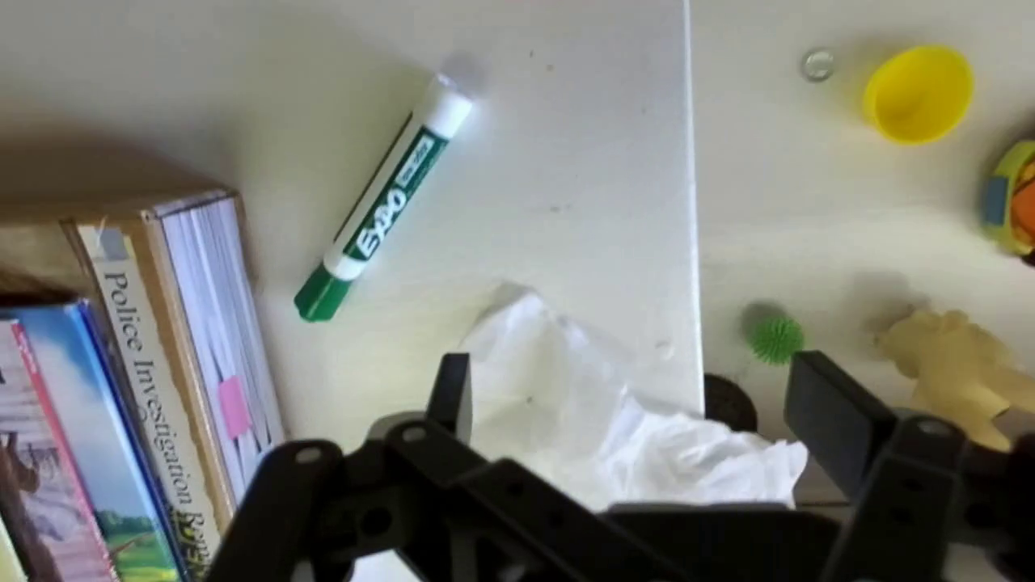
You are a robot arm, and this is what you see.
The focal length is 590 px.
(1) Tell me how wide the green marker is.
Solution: 17 millimetres
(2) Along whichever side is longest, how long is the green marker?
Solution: 118 millimetres
